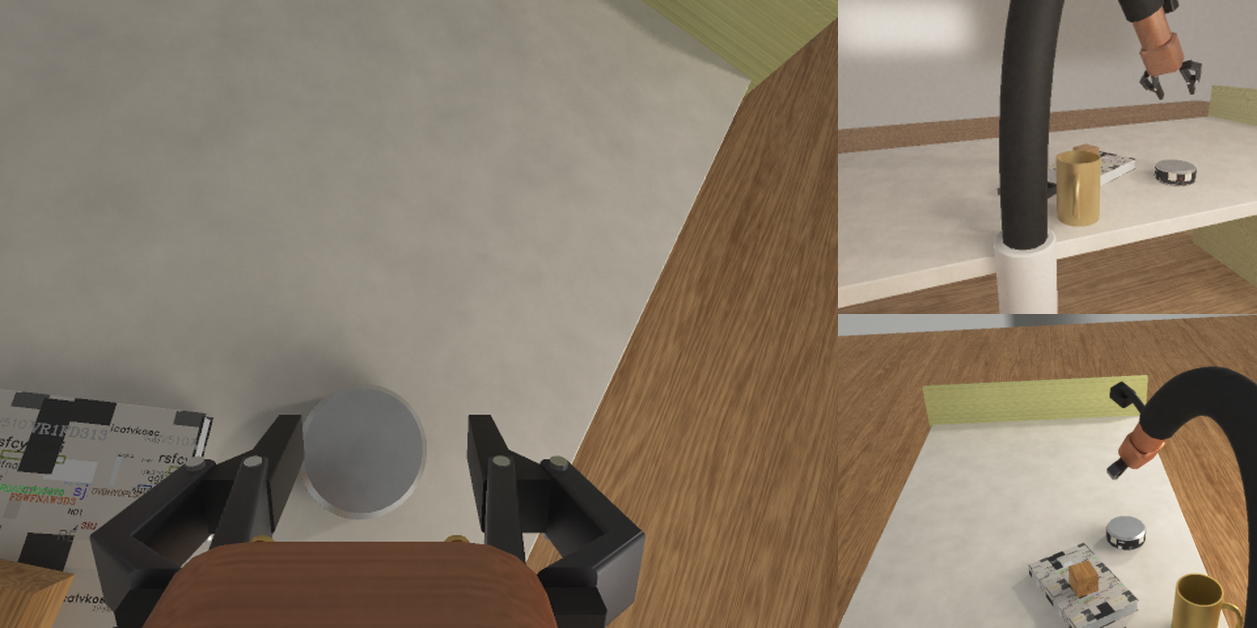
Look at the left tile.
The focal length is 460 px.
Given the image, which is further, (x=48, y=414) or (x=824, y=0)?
(x=824, y=0)

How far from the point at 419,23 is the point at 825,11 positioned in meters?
0.44

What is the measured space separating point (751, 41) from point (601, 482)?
2.806 ft

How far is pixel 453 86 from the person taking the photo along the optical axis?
45.8cm

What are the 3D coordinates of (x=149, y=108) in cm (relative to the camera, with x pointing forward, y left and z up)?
(37.5, 22.0, 16.8)

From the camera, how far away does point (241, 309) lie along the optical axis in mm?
340

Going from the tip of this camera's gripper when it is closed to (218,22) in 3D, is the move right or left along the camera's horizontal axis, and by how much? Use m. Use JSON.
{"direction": "left", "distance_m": 0.172}

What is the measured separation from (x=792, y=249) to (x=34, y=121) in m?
1.79

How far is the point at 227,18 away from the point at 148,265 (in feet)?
0.83

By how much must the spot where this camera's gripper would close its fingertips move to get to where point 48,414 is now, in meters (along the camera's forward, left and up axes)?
(0.117, 0.207, -0.018)

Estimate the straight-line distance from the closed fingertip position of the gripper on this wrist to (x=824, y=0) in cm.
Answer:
66.7

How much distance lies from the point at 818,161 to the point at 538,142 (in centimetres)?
171.9

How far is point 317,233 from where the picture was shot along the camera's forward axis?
0.37 metres

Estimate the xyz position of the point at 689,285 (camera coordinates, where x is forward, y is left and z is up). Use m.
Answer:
(1.270, -0.750, 0.078)

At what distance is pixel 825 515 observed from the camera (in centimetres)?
113.5

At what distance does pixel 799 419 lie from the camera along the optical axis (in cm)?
121.1

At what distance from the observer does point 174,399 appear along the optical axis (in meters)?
0.31

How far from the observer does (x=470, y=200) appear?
0.42m

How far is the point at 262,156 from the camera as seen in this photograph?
384 mm

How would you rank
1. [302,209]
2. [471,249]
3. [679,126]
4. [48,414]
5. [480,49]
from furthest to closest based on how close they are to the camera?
[679,126], [480,49], [471,249], [302,209], [48,414]

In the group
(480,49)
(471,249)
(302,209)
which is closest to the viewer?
(302,209)

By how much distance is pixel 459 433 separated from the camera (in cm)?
34.8

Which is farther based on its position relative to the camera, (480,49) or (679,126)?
(679,126)

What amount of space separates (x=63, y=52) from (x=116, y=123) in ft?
0.26

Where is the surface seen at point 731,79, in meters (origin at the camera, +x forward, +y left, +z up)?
(0.565, -0.386, 0.291)

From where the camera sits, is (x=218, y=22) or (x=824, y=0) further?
(x=824, y=0)
